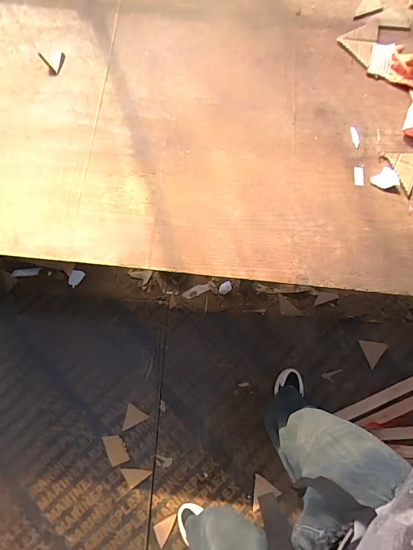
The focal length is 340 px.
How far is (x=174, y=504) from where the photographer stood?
1179 millimetres

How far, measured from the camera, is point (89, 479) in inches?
47.37

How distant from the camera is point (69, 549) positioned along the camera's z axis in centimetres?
114.8

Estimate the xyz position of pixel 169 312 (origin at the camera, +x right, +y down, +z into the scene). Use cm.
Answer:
(-14.3, 14.5, 133.1)

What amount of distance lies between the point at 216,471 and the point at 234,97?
1190 millimetres

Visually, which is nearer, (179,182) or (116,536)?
(179,182)

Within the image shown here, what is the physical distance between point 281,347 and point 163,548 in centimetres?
78.2

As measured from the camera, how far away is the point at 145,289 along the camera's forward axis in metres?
1.365

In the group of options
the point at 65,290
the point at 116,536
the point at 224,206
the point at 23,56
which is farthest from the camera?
the point at 65,290

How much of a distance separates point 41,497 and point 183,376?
2.061ft

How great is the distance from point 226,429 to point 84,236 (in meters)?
0.874

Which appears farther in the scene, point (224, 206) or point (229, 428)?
point (229, 428)

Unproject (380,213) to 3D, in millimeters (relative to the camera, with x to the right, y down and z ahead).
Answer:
(399, -141, 788)

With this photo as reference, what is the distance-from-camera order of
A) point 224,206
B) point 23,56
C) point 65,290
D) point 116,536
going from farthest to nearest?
point 65,290, point 116,536, point 23,56, point 224,206

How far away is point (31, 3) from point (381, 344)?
1648 millimetres

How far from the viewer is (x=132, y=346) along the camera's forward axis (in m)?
1.293

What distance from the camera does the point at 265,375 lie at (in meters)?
1.277

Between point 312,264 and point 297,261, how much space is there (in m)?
0.033

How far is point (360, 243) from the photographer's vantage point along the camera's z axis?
0.758m

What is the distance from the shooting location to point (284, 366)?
129.4 centimetres

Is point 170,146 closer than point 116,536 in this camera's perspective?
Yes

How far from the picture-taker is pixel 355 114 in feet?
2.827

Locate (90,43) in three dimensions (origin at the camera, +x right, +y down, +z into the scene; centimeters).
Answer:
(-30.8, -62.0, 91.8)
